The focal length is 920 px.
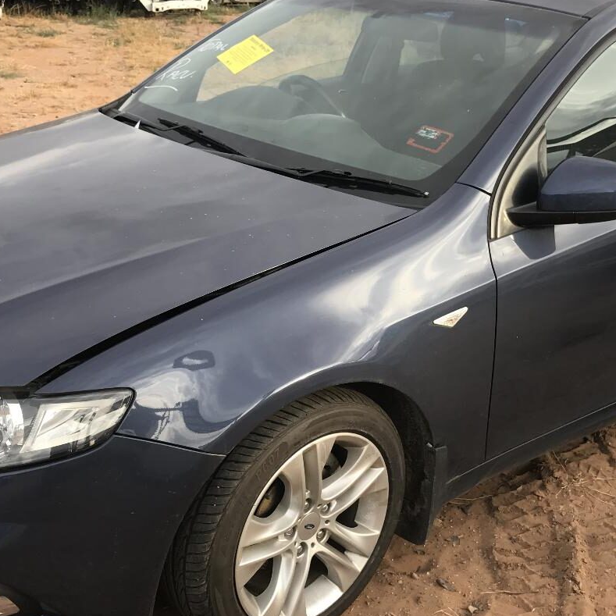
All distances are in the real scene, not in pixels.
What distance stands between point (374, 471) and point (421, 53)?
1411 millimetres

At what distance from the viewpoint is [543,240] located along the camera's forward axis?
260 cm

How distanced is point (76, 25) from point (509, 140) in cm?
1570

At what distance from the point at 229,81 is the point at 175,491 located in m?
1.80

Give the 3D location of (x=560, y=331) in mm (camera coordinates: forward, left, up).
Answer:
(2688, -743, -69)

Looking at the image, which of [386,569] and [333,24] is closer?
[386,569]

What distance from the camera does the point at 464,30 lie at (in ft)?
9.83

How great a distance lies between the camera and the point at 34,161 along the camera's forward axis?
303cm

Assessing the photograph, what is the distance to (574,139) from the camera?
2742 mm

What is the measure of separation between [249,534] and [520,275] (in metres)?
1.03

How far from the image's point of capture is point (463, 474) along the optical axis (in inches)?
105

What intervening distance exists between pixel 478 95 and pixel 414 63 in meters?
0.34

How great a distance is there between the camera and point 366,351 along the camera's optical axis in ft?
7.37

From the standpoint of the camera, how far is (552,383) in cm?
276

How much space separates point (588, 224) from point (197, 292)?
4.00 ft

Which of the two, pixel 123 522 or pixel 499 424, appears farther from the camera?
pixel 499 424

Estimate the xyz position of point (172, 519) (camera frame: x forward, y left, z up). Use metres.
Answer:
(2.05, 0.30, -0.47)

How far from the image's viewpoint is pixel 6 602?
2033 millimetres

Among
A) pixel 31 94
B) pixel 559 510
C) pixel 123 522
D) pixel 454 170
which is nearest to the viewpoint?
pixel 123 522

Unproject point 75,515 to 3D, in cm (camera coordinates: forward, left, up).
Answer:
(196, 50, -45)

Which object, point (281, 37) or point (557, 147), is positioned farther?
point (281, 37)

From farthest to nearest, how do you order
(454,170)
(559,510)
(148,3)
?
(148,3) → (559,510) → (454,170)

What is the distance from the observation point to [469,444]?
8.61 feet
